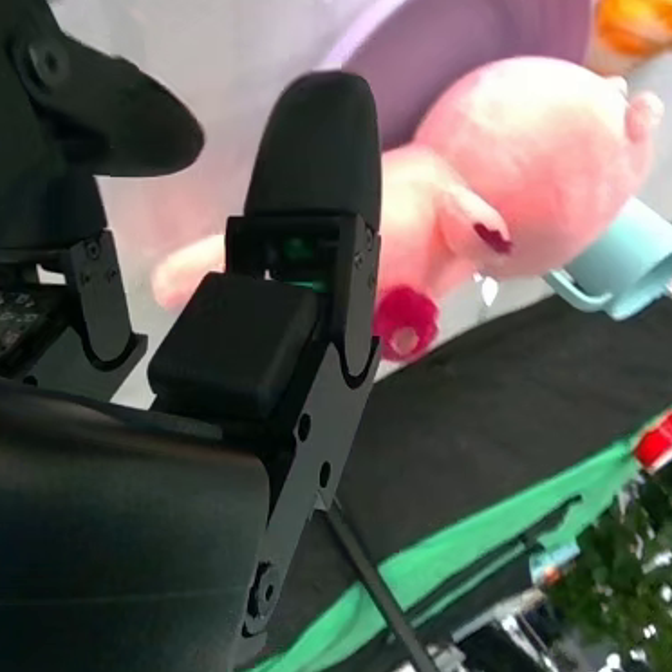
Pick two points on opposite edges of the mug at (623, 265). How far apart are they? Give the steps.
Physical span ≈ 8.3 cm
Endpoints: (577, 308), (669, 224)
Apparent span = √((669 - 577)² + (308 - 224)²) = 125 px
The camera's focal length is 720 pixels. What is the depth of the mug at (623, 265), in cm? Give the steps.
Distance from the camera = focal length × physical span / apparent span = 720 × 8.3 / 125 = 47.8 cm
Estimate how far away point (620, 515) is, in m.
3.099
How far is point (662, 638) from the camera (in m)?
3.135
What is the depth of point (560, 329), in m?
0.995
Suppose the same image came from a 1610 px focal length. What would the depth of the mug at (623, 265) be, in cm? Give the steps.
Distance from the camera = focal length × physical span / apparent span = 1610 × 8.3 / 125 = 106.9 cm
